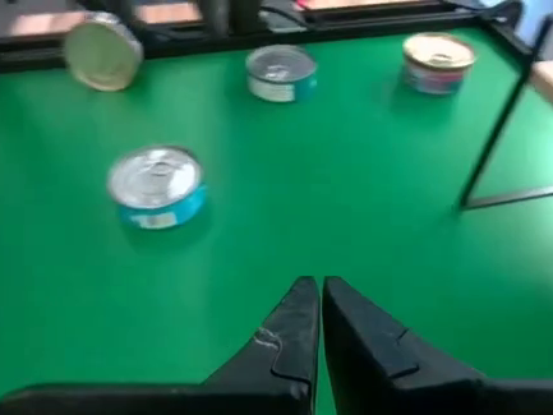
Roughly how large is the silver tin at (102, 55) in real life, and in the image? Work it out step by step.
Actual size ≈ 8.7 cm
Opposite edges: (75, 78), (130, 32)
Apparent size = √((130 − 75)² + (78 − 32)²) = 72 px
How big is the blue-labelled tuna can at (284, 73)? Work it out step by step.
Actual size ≈ 8.0 cm
Opposite edges: (248, 73), (314, 73)
Apparent size = 314 − 248 = 66 px
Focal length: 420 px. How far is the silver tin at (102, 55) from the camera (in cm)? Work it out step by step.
Distance = focal length × actual size / apparent size = 420 × 8.7 / 72 = 50.7 cm
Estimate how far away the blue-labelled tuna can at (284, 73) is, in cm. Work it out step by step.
Distance = focal length × actual size / apparent size = 420 × 8.0 / 66 = 50.9 cm
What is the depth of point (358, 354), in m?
0.07
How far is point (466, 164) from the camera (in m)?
0.44
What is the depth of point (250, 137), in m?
0.47
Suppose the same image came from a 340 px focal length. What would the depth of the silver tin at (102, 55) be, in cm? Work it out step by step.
Distance = focal length × actual size / apparent size = 340 × 8.7 / 72 = 41.1 cm
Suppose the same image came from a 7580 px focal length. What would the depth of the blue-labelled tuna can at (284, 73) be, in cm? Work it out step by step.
Distance = focal length × actual size / apparent size = 7580 × 8.0 / 66 = 918.8 cm
